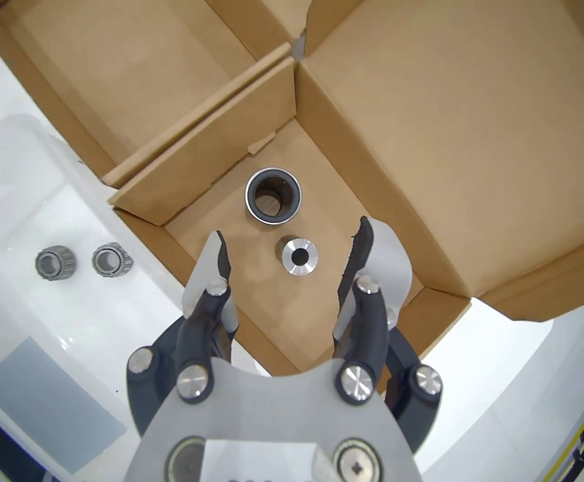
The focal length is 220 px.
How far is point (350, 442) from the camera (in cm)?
4.7
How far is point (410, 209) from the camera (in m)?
0.211
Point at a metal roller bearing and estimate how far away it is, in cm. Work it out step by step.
Location: (110, 260)
Edge pixels: (98, 247), (123, 275)
Apparent span = √((123 - 98)² + (275 - 247)²) = 38 px
Actual span ≈ 3.8 cm
Distance = focal length · actual span / apparent span = 220 · 3.8 / 38 = 22.0 cm
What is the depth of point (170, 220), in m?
0.247
